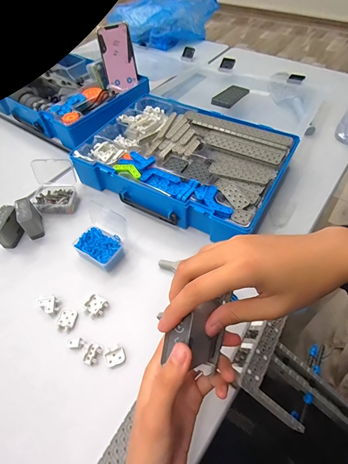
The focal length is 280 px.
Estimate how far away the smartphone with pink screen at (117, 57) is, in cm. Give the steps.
Edges: (110, 25), (125, 91)
Physical span: about 16.7 cm
Span in the image = sqrt((125 - 110)^2 + (91 - 25)^2) = 68 px
Depth = focal length * physical span / span in the image = 280 * 16.7 / 68 = 68.8 cm
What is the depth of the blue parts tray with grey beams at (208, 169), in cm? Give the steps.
Edges: (84, 141), (262, 219)
Physical span: about 38.2 cm
Span in the image = sqrt((262 - 84)^2 + (219 - 141)^2) = 194 px
Depth = focal length * physical span / span in the image = 280 * 38.2 / 194 = 55.1 cm
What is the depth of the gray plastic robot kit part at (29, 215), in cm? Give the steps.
Edges: (16, 200), (42, 237)
Physical span: about 7.9 cm
Span in the image = sqrt((42 - 16)^2 + (237 - 200)^2) = 45 px
Depth = focal length * physical span / span in the image = 280 * 7.9 / 45 = 49.2 cm
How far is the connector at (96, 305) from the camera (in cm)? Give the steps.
Edges: (102, 297), (89, 314)
Physical span: about 3.2 cm
Span in the image = sqrt((102 - 89)^2 + (314 - 297)^2) = 21 px
Depth = focal length * physical span / span in the image = 280 * 3.2 / 21 = 42.7 cm
